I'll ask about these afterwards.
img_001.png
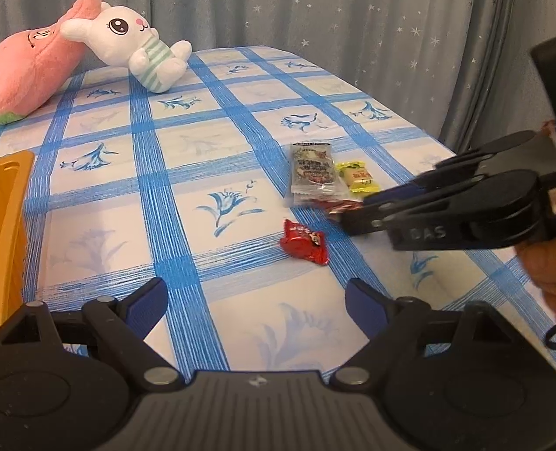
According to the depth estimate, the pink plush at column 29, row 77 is 12.4 inches from the camera.
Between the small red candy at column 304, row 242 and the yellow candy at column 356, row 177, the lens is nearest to the small red candy.
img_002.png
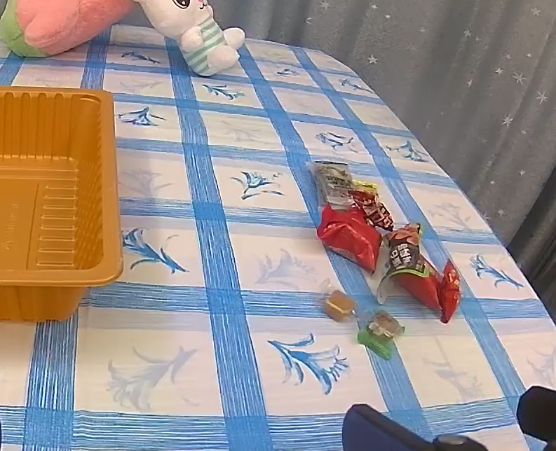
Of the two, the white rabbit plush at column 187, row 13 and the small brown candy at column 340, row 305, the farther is the white rabbit plush.
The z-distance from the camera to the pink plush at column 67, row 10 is 24.1 inches.
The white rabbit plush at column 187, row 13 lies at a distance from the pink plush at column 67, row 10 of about 6.3 inches.
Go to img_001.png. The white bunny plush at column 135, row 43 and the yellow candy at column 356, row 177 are 13.3 inches apart.
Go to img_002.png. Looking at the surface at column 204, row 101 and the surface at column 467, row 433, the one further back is the surface at column 204, row 101.
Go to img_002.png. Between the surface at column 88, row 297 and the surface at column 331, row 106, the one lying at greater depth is the surface at column 331, row 106.
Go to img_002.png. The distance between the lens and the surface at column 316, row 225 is 19.8 inches.
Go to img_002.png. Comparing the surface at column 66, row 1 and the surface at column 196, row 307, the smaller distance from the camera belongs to the surface at column 196, row 307.
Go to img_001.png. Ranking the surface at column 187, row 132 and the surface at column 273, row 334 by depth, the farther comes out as the surface at column 187, row 132.
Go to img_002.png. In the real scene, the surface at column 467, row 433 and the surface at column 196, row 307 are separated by 8.8 inches, point to point.
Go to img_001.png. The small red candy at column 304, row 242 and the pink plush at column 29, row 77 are 16.6 inches apart.
